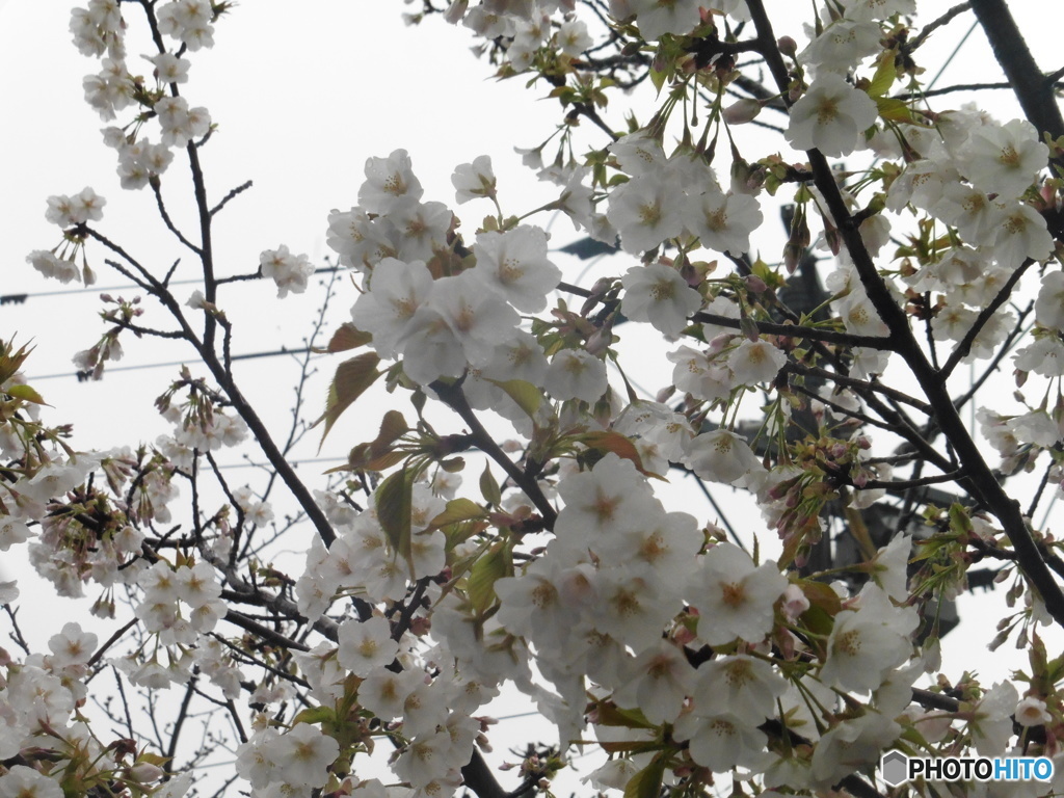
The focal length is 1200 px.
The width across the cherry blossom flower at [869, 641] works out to 40 mm.
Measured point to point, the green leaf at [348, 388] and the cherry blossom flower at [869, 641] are 243 mm apart.
